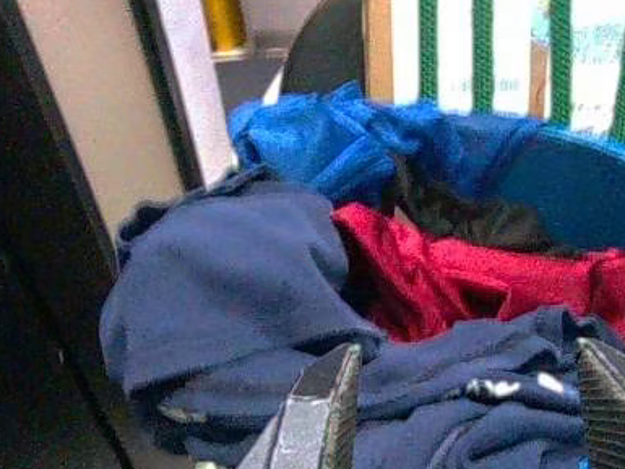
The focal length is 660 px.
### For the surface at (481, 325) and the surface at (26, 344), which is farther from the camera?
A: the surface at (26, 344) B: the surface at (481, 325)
A

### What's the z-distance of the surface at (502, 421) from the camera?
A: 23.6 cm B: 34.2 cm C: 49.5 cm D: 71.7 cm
A

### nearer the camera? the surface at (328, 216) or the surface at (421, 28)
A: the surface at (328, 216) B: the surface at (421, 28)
A

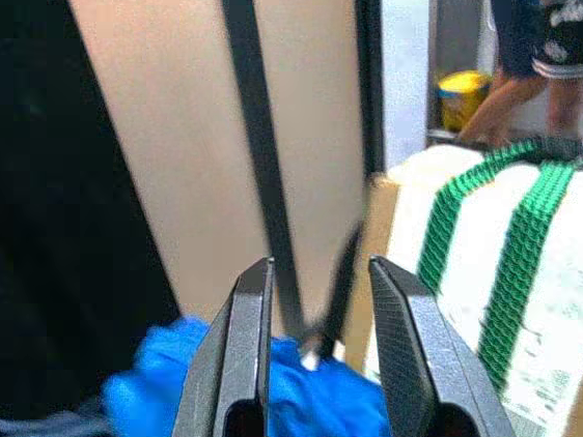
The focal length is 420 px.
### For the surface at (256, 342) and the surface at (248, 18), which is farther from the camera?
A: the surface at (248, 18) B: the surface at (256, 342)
A

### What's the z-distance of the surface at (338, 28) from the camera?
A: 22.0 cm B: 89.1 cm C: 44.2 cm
B

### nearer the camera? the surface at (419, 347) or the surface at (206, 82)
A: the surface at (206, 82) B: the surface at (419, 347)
B

